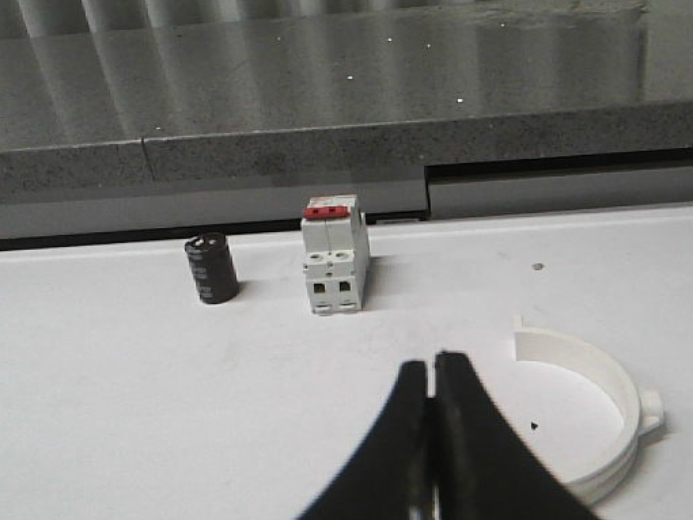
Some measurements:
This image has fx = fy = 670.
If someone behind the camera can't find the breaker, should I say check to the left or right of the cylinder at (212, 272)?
Right.
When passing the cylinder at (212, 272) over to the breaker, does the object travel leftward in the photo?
No.
